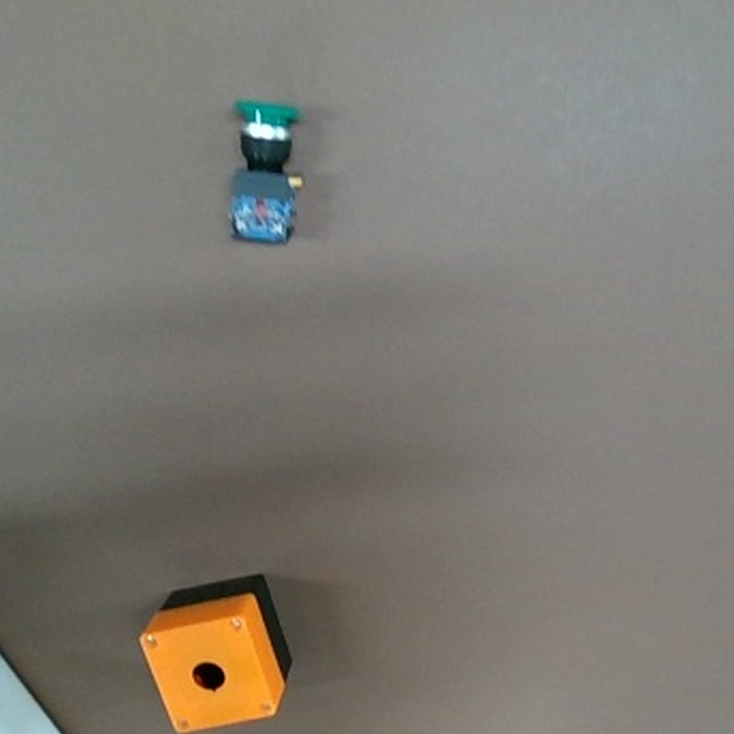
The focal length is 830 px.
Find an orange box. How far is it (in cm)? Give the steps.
Location: (218, 656)
Edge pixels: (194, 588), (239, 721)
Size in the image = sqrt((239 - 194)^2 + (721 - 588)^2) = 140 px
Actual size: about 9.9 cm
Distance = focal length * actual size / size in the image = 830 * 9.9 / 140 = 58.7 cm
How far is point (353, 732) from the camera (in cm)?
63.8
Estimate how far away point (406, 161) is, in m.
0.51
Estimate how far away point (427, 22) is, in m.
0.48
